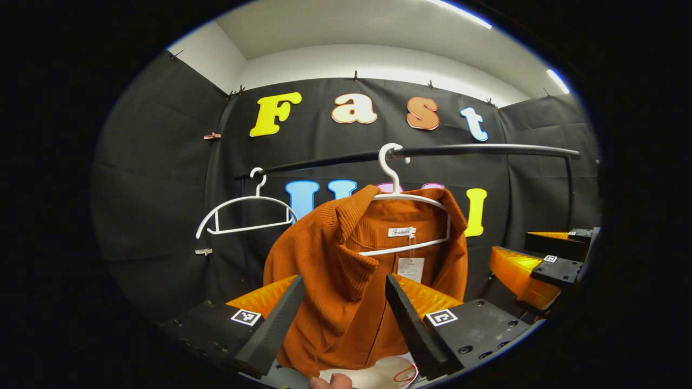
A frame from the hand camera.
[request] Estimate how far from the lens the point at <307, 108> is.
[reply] 81.7 cm
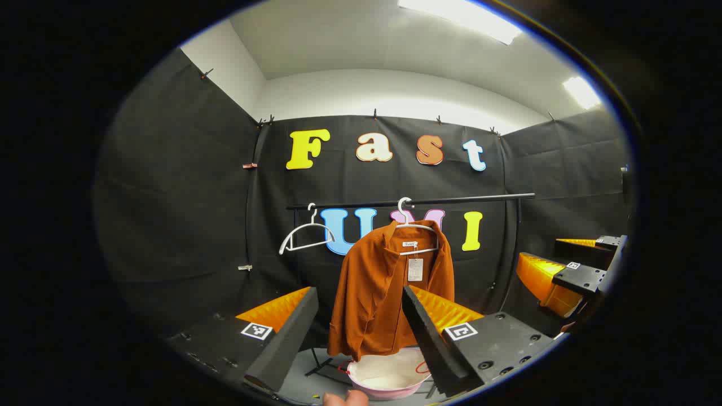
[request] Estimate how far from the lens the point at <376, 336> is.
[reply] 49.5 cm
